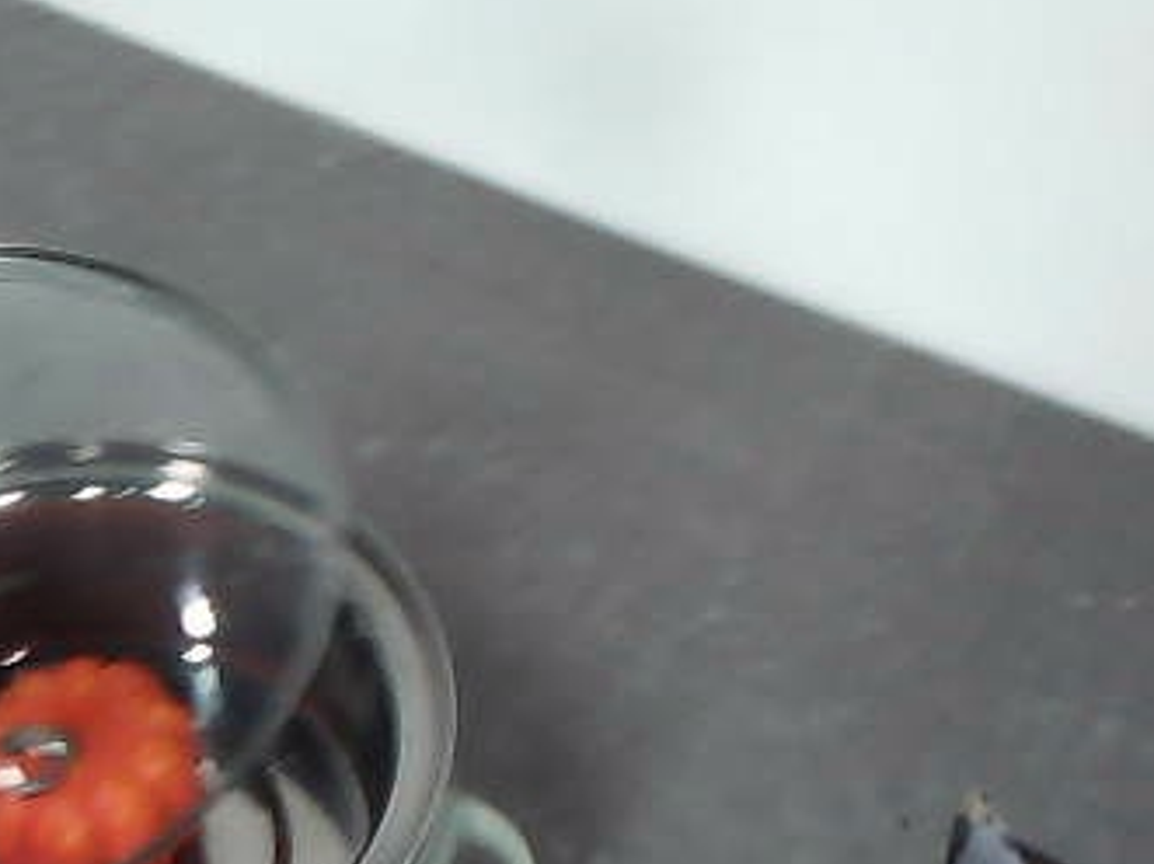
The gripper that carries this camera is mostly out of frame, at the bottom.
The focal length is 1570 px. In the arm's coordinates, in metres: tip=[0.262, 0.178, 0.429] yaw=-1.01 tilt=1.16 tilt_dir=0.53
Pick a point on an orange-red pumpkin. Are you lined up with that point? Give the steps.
Orange-red pumpkin: pixel (88, 778)
Where the gripper would land if lowered straight down: below the image
Offset right in the image ≈ -0.073 m
Offset up in the image ≈ 0.229 m
Image right, in the arm's axes = (cos(yaw), sin(yaw)) = (cos(-1.01), sin(-1.01)) = (0.532, -0.847)
Image up, in the arm's axes = (-sin(yaw), cos(yaw)) = (0.847, 0.532)
Move = offset right × image right + offset up × image up = -0.073 × (0.532, -0.847) + 0.229 × (0.847, 0.532) = (0.155, 0.184) m
Target = tip + move = (0.262, 0.178) + (0.155, 0.184) = (0.417, 0.362) m
Length of the move = √(0.155² + 0.184²) = 0.241 m
Lined up (within 0.02 m)? 0.241 ≥ 0.02, so no
